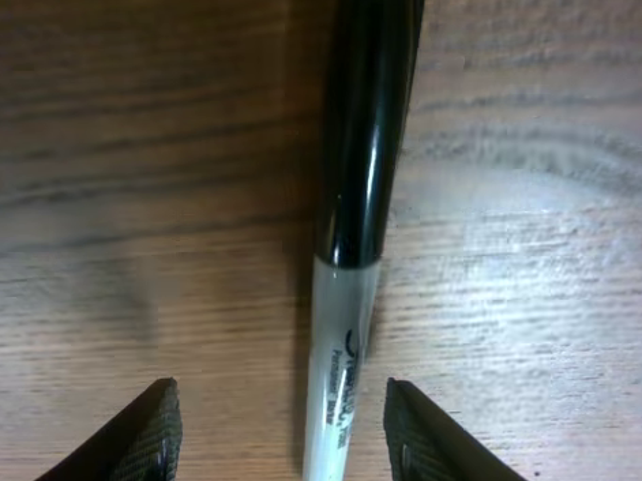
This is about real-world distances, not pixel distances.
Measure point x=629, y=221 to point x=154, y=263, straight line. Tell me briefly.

Roughly 9.5cm.

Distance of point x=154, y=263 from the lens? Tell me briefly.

About 9.2cm from the camera.

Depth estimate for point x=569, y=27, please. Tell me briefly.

7.2cm.

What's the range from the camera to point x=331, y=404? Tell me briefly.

Roughly 10.0cm from the viewpoint.

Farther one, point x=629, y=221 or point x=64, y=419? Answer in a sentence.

It would be point x=64, y=419.

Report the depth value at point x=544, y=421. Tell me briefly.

11.8cm.

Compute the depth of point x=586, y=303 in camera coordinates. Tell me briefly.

Maybe 9.9cm.

